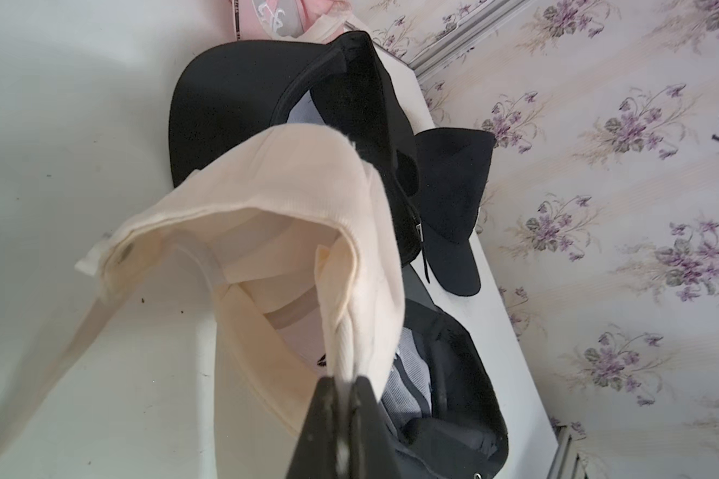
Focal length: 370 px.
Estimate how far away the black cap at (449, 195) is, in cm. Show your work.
Actual size ≈ 21.2 cm
Opposite edges: (440, 284), (456, 128)
Size in pixels = sqrt((456 - 440)^2 + (284 - 128)^2) = 157 px
Distance from the camera = focal length * actual size / size in pixels = 370 * 21.2 / 157 = 50.0 cm
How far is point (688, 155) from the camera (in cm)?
58.9
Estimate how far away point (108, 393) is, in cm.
19.5
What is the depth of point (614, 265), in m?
0.642
